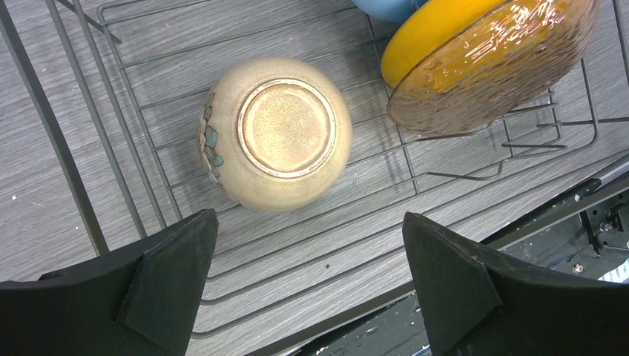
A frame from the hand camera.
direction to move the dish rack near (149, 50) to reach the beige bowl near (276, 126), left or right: right
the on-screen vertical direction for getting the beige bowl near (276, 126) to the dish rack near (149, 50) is up
